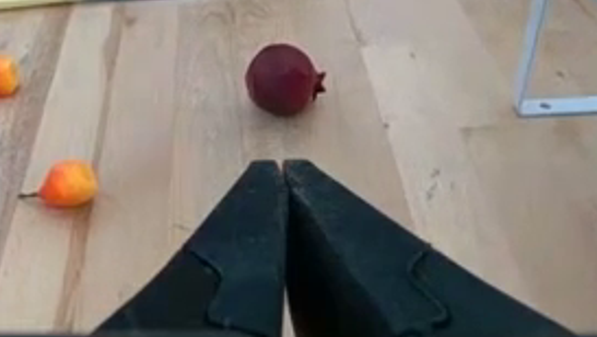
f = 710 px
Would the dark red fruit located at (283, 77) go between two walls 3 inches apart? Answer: yes
